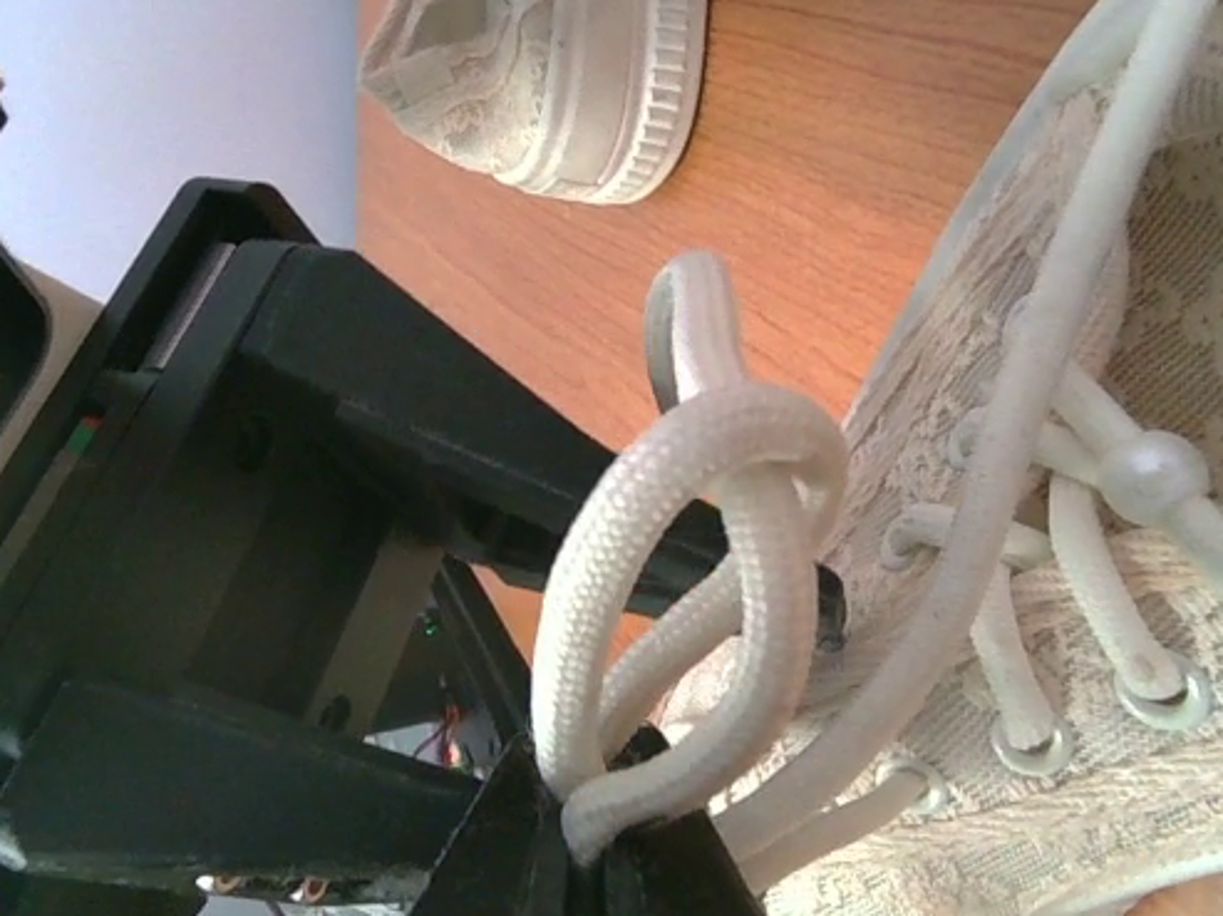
If the shoe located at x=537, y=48 were pushed straight away from the white bead located at x=1149, y=472, which way would it move from the camera's view, right or left?
left
To swap the places of the white bead located at x=1149, y=472 and the shoe, which way in the image must the white bead located at x=1149, y=472 move, left or right?
left
Assuming the shoe and the white bead located at x=1149, y=472 were identical in real size, which would cover fewer pixels, the shoe or the white bead located at x=1149, y=472?
the shoe
Trimming the image upward from its lower edge, which of the shoe or the white bead located at x=1149, y=472 is the last to be trimmed off?
the shoe
If the photo is revealed on screen with a downward wipe, which of the white bead located at x=1149, y=472 or the shoe shows up first?
the shoe
In a depth visualization where nearer surfaces are drawn brighter, which would appear darker, the shoe or the white bead located at x=1149, y=472?
the shoe
